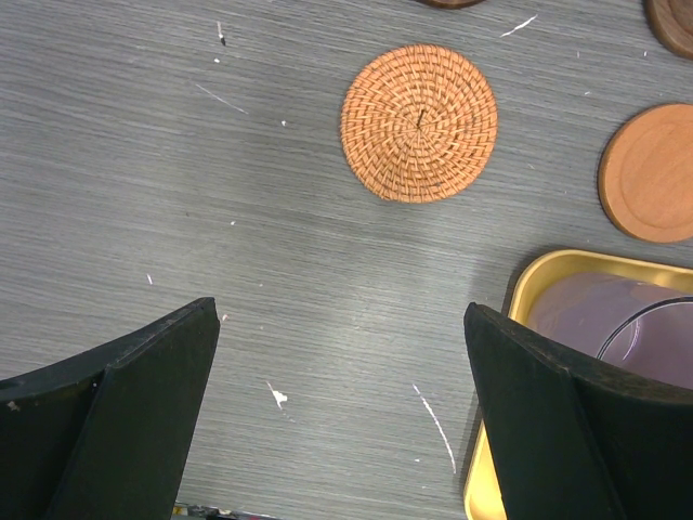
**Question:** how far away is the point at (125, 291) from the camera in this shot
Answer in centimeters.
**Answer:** 28.8 centimeters

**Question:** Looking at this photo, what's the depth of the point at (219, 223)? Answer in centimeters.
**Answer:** 28.1 centimeters

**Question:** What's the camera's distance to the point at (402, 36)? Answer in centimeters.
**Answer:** 26.2 centimeters

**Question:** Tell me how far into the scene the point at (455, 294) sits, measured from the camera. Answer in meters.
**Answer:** 0.292 meters

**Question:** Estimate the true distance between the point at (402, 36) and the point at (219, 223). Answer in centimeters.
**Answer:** 16.7 centimeters

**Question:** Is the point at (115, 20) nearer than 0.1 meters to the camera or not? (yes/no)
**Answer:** no

